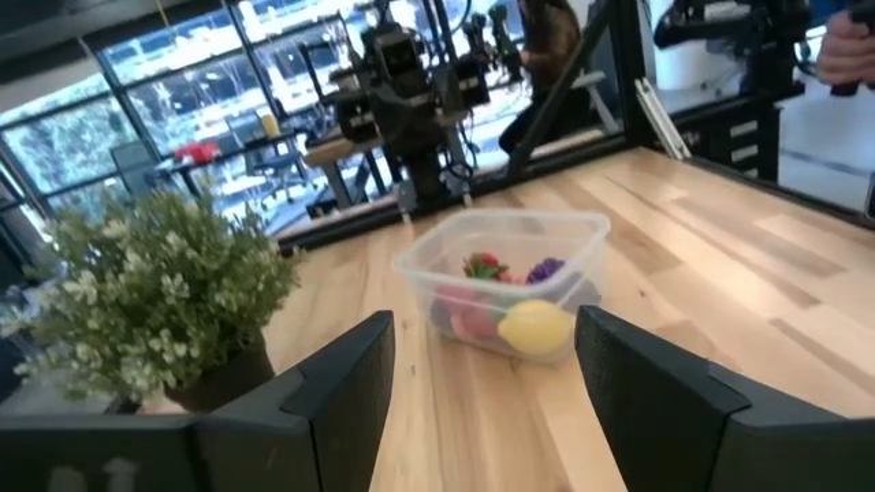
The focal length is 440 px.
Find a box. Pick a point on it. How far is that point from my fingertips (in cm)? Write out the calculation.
Where the fingertips would meet: at (483, 328), depth ≈ 11.0 cm
Box: at (512, 319), depth ≈ 33.1 cm
Ahead = object depth − fingertip depth = 33.1 − 11.0 = 22.1 cm
Right of the fingertips ≈ 4.2 cm
Down from the fingertips ≈ 3.2 cm
Distance = √(ahead² + right² + down²) = √(22.1² + 4.2² + 3.2²) = 22.7 cm
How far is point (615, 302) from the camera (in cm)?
39.5
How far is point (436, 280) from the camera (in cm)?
36.1
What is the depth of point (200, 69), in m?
3.373
